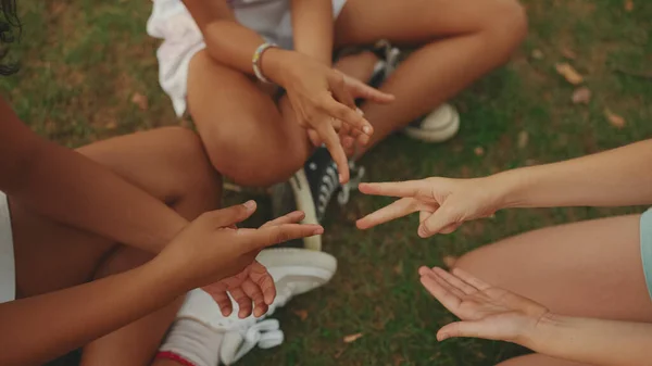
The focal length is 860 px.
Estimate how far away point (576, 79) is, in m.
1.367
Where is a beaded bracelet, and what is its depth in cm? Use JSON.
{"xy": [258, 61], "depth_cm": 108.8}
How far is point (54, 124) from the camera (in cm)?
132.6
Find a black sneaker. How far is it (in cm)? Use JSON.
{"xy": [313, 192], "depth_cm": 119.4}
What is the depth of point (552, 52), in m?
1.396
